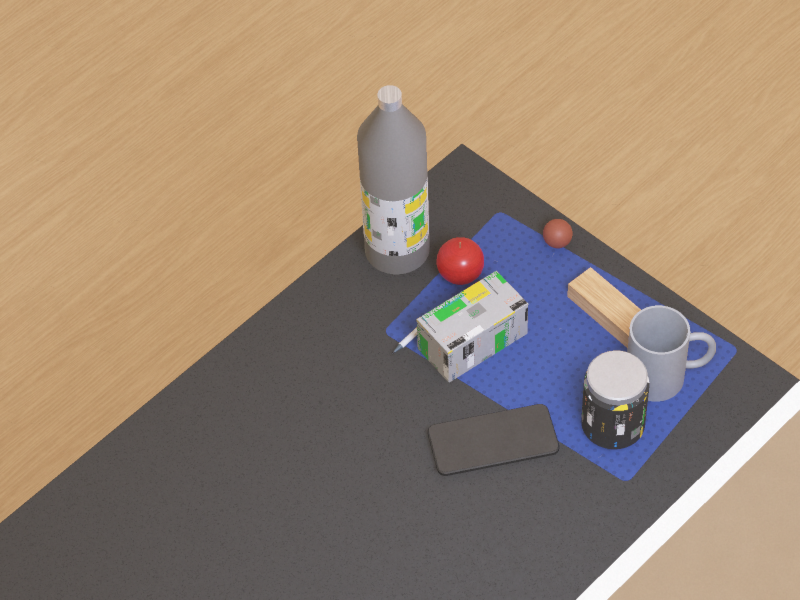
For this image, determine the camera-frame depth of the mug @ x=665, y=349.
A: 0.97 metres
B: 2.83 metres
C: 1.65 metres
B
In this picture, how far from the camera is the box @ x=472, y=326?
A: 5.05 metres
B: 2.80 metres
B
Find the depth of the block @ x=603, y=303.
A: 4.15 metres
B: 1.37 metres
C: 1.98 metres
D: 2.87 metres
D
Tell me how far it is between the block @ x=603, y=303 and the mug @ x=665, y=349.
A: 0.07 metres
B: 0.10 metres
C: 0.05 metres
B
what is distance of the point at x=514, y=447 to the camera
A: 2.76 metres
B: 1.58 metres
A
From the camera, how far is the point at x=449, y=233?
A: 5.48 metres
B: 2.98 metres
B
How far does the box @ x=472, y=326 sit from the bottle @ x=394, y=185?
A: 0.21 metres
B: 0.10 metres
A
